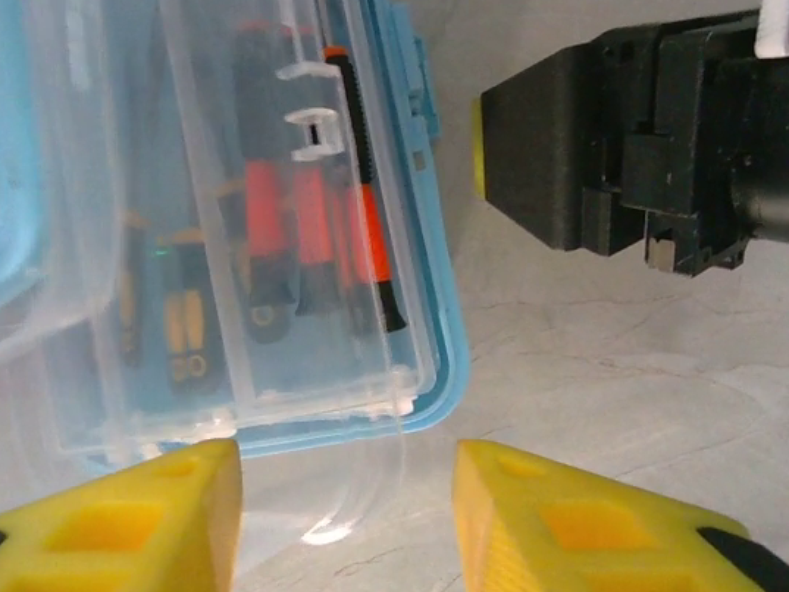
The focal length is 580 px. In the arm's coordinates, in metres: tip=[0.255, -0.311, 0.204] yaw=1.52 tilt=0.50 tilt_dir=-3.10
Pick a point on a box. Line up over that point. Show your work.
Box: at (447, 340)
Where the gripper would land: (364, 344)
Offset right in the image ≈ 0.030 m
Offset up in the image ≈ 0.010 m
Image right, in the arm's axes = (cos(yaw), sin(yaw)) = (cos(1.52), sin(1.52)) = (0.051, 0.999)
Image up, in the arm's axes = (-sin(yaw), cos(yaw)) = (-0.999, 0.051)
Move = offset right × image right + offset up × image up = 0.030 × (0.051, 0.999) + 0.010 × (-0.999, 0.051) = (-0.008, 0.030) m
Target = tip + move = (0.255, -0.311) + (-0.008, 0.030) = (0.247, -0.281) m
Length of the move = √((-0.008)² + 0.030²) = 0.031 m
Lined up to begin with (within 0.02 m)? 0.031 ≥ 0.02, so no
